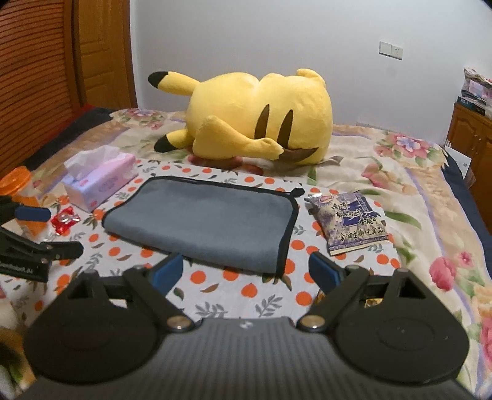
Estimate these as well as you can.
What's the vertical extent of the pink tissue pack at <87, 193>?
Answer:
It stands 57 millimetres high.
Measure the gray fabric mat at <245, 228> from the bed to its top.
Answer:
I'd say 31 millimetres.
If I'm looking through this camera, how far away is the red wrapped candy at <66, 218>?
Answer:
343 millimetres or so.
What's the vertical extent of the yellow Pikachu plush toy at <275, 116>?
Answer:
Its top is 204 millimetres up.
